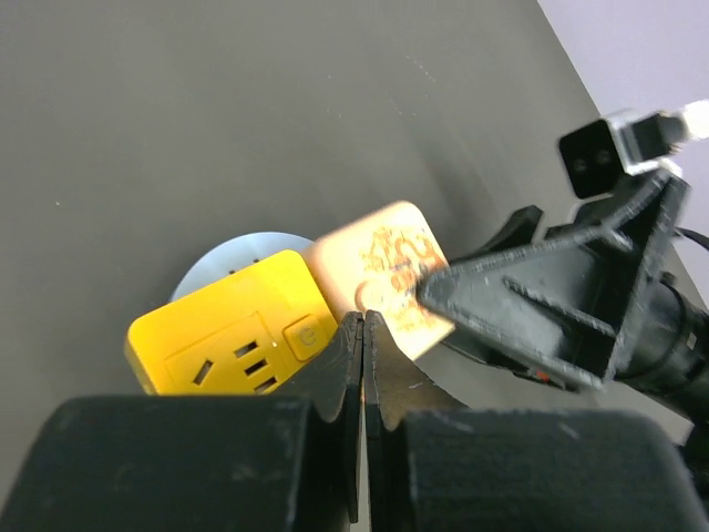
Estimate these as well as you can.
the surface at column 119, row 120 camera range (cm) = 21
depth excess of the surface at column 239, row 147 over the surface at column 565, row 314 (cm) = 7
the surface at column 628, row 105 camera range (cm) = 47
